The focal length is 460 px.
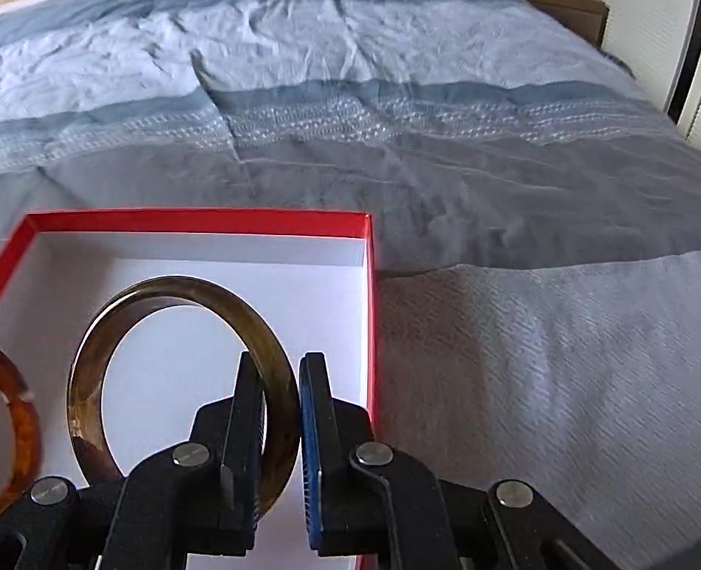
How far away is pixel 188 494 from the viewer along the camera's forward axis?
7.1cm

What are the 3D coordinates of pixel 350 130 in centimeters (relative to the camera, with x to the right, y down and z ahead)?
(0.2, -12.7, 36.2)

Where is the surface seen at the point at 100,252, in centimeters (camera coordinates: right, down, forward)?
(-14.9, -1.8, 24.3)

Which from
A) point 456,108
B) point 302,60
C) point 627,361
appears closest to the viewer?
point 627,361

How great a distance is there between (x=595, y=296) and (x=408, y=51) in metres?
0.378

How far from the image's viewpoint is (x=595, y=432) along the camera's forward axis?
0.196m

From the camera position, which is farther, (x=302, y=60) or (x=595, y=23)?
(x=595, y=23)

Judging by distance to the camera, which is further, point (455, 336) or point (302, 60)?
point (302, 60)

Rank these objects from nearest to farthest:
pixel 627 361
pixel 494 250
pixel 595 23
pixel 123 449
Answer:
pixel 123 449 → pixel 627 361 → pixel 494 250 → pixel 595 23

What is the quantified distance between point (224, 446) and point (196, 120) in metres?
0.354

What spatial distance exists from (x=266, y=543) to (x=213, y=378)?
83 mm

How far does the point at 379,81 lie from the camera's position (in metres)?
0.427

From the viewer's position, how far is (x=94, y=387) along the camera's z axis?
4.81 inches

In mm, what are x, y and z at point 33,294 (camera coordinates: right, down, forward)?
(-192, 9, 230)

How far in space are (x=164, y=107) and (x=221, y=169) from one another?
138 mm

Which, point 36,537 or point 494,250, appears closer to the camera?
point 36,537

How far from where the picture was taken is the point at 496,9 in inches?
25.02

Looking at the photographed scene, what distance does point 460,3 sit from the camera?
650mm

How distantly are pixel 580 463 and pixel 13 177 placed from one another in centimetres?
46.9

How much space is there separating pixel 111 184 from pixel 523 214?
0.303 meters

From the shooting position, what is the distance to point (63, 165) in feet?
1.077

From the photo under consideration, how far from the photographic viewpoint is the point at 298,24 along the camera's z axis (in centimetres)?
54.8

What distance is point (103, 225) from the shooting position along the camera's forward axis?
22.9 centimetres
